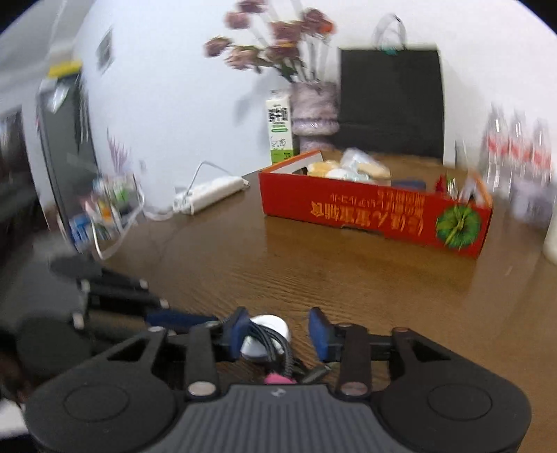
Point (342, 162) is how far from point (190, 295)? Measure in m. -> 0.356 metres
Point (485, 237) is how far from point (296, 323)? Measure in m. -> 0.243 metres
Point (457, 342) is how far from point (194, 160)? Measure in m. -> 1.202 metres
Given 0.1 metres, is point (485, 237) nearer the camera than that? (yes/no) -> no
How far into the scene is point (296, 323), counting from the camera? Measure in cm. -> That's 20.9 centimetres.
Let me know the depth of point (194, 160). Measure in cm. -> 111.4 centimetres or so.
